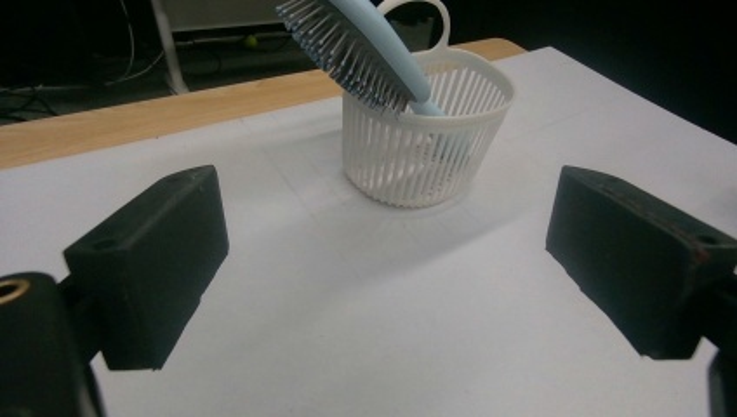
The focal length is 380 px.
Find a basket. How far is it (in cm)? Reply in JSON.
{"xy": [412, 153], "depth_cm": 27.1}
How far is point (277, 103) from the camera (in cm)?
44.1
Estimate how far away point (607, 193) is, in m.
0.079
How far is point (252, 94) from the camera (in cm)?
44.8
